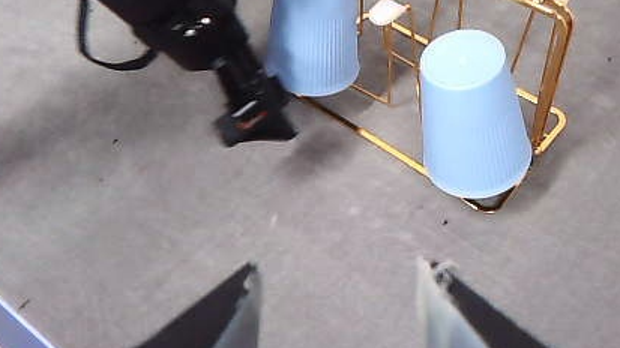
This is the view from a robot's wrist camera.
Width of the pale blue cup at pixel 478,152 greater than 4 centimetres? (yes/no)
Yes.
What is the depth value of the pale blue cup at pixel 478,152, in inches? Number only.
18
